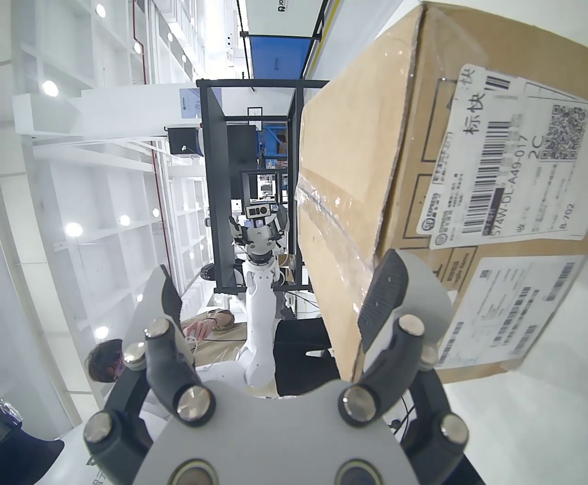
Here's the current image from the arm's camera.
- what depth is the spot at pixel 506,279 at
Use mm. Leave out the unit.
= 132
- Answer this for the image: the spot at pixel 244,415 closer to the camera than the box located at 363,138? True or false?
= True
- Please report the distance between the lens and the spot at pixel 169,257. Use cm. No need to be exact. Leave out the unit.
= 551
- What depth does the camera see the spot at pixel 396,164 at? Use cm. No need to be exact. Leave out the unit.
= 10
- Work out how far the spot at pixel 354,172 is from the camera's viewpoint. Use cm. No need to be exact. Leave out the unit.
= 15
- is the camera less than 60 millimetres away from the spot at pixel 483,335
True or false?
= False
